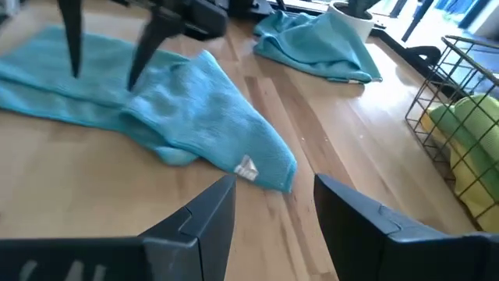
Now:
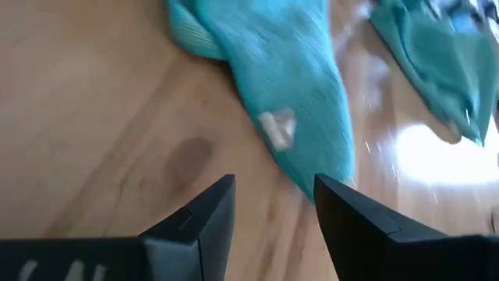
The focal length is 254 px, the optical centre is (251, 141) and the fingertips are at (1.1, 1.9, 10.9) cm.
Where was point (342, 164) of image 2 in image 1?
[289, 164]
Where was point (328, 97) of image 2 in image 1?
[260, 133]
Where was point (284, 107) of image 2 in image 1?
[243, 156]
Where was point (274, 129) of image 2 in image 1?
[245, 171]
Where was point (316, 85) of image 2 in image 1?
[250, 131]
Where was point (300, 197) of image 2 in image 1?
[281, 194]
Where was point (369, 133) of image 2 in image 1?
[299, 129]
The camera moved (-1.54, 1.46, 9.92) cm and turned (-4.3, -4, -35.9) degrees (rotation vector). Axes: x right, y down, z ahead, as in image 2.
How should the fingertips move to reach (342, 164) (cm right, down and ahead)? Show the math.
In image 1: (289, 164)
Lens distortion: small
Without the rotation = (289, 164) rotated by (4.3, 4, 35.9) degrees = (291, 170)
Parallax in x = 291 - 342 = -51 px
Pixels from centre = 291 - 251 = 40 px
Depth = (focal length * move right - pixels from centre * move ahead) / parallax = (254 * (-1.54) - 40 * 9.92) / (-51) = (-391.16 - 396.8) / (-51) = -787.96 / (-51) = 15.5 cm
Right of the camera = (x - centre x) * depth / focal length = (342 - 251) * 15.5 / 254 = 5.6 cm
Down from the camera = (y - centre y) * depth / focal length = (164 - 141) * 15.5 / 254 = 1.4 cm
Offset = (right, down, depth) - fingertips = (5.6, 1.4, 15.5) - (1.1, 1.9, 10.9) = (4.5, -0.5, 4.6) cm
Between the fingers? no
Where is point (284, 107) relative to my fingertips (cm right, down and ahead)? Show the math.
In image 1: (243, 156)
Lens distortion: small
Without the rotation = (243, 156) rotated by (4.3, 4, 35.9) degrees = (258, 136)
Parallax in y = 136 - 107 = 29 px
Pixels from centre = 136 - 141 = -5 px
Depth = (focal length * move down - pixels from centre * move ahead) / parallax = (254 * 1.46 - (-5) * 9.92) / 29 = (370.84 - (-49.6)) / 29 = 420.44 / 29 = 14.5 cm
Right of the camera = (x - centre x) * depth / focal length = (284 - 251) * 14.5 / 254 = 1.9 cm
Down from the camera = (y - centre y) * depth / focal length = (107 - 141) * 14.5 / 254 = -1.9 cm
Offset = (right, down, depth) - fingertips = (1.9, -1.9, 14.5) - (1.1, 1.9, 10.9) = (0.8, -3.8, 3.6) cm
Between the fingers? no
